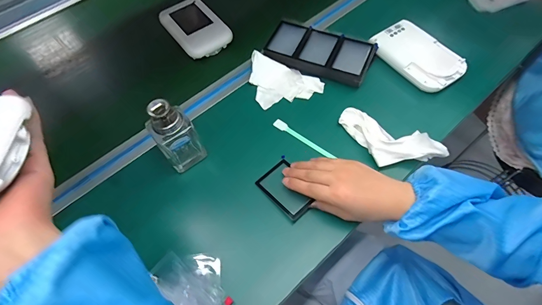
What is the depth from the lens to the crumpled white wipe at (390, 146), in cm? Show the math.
Edge pixels: (338, 118), (448, 156)
Actual size parallel to the image plane ≈ 16.9 cm
Size in pixels = √((448 - 338)² + (156 - 118)²) = 116 px
Focal length ≈ 300 px
Distance = focal length × actual size / size in pixels = 300 × 16.9 / 116 = 43.7 cm
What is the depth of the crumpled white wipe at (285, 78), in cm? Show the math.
Edge pixels: (251, 59), (323, 92)
Actual size parallel to the image plane ≈ 13.6 cm
Size in pixels = √((323 - 251)² + (92 - 59)²) = 79 px
Distance = focal length × actual size / size in pixels = 300 × 13.6 / 79 = 51.6 cm
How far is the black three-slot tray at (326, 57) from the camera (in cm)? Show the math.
Edge pixels: (268, 40), (369, 67)
Actual size parallel to the image plane ≈ 18.6 cm
Size in pixels = √((369 - 268)² + (67 - 40)²) = 105 px
Distance = focal length × actual size / size in pixels = 300 × 18.6 / 105 = 53.1 cm
